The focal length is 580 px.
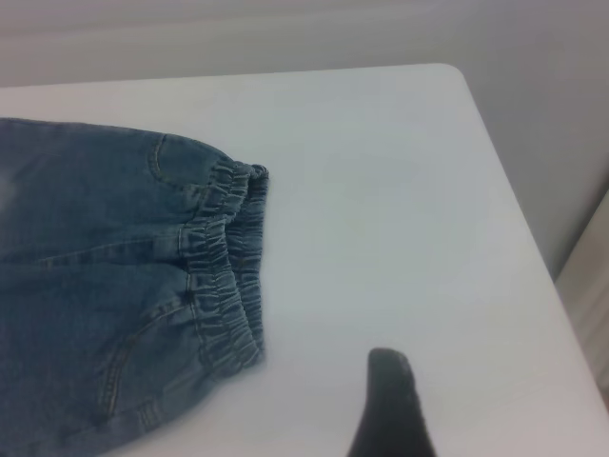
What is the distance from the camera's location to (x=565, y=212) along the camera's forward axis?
100.8cm

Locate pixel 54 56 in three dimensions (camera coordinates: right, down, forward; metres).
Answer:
(-0.321, -0.233, 0.766)

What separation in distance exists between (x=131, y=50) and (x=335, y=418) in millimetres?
554

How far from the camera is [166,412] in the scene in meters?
0.447

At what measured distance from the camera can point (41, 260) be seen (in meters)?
0.542

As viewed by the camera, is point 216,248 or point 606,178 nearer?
point 216,248

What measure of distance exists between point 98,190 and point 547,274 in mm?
442

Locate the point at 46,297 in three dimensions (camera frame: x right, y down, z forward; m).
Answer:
(-0.224, 0.056, 0.516)

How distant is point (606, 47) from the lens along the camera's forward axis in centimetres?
75.6

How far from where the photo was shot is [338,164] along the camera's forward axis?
24.41 inches

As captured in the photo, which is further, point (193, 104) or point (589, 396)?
point (193, 104)

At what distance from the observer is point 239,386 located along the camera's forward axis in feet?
1.512

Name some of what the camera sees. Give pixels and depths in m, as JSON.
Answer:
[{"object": "waistband", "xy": [224, 276], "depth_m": 0.519}]

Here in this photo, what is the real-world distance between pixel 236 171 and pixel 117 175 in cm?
12.4

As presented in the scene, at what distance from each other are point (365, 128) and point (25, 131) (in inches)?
15.08

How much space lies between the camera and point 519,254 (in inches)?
21.17

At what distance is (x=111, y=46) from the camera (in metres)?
0.756

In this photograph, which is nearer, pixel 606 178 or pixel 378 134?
pixel 378 134
